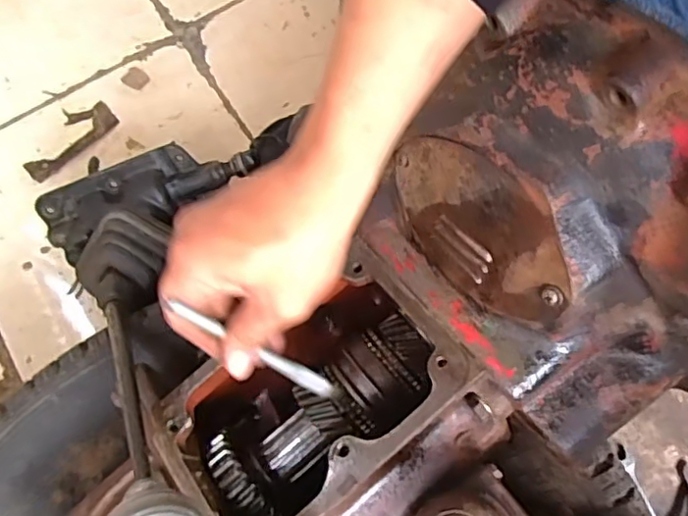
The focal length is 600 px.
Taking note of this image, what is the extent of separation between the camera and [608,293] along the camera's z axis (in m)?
0.357

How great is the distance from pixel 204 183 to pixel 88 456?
316 millimetres

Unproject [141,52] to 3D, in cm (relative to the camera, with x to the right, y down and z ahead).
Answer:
(-30.2, -30.9, 92.2)

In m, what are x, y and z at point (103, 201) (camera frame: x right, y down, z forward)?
(-0.273, -0.064, 0.702)

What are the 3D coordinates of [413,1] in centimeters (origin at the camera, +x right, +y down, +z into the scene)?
(3.4, -12.3, 28.7)

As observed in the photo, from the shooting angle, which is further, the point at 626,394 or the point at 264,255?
the point at 626,394

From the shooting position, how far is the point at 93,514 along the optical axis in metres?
0.421

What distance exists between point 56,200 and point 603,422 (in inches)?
24.56

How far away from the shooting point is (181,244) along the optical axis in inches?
12.88

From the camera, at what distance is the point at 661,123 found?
0.311 meters

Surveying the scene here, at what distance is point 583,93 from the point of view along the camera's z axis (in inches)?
12.91

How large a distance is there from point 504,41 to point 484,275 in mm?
148

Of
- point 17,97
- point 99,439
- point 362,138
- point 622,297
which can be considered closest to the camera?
point 362,138

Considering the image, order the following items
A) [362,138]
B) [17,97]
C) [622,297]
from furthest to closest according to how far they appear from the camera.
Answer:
[17,97], [622,297], [362,138]

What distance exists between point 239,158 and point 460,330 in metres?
0.380

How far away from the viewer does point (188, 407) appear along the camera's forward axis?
43.4 centimetres

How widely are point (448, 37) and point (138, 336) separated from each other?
383 mm

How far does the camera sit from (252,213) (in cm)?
32.5

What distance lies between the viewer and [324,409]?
0.442m

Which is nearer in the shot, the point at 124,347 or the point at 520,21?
the point at 520,21

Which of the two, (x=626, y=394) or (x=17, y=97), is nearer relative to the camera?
(x=626, y=394)

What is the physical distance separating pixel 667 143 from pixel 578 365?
15.9 cm

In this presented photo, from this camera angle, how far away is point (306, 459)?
45.4cm
